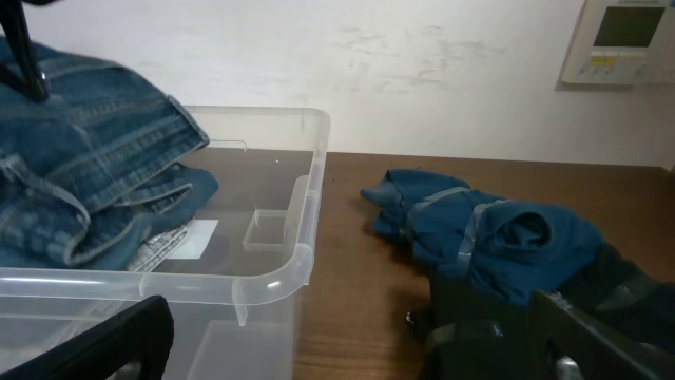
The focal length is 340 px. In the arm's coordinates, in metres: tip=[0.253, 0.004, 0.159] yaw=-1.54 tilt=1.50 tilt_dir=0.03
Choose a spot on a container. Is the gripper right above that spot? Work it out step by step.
Container: pixel (230, 291)
Spot straight below the gripper: below the picture
Error right in the picture: about -0.045 m
Error up in the picture: about 0.042 m
Picture right, in the arm's axes = (cos(yaw), sin(yaw)) = (cos(-1.54), sin(-1.54)) = (0.031, -1.000)
Picture up, in the arm's axes = (-sin(yaw), cos(yaw)) = (1.000, 0.031)
Move = error right * picture right + error up * picture up = -0.045 * (0.031, -1.000) + 0.042 * (1.000, 0.031) = (0.041, 0.046) m
Goal = tip + move = (0.253, 0.004) + (0.041, 0.046) = (0.294, 0.050) m
Length of the move = sqrt(0.041^2 + 0.046^2) = 0.062 m
Lined up (within 0.02 m)? 0.062 >= 0.02, so no
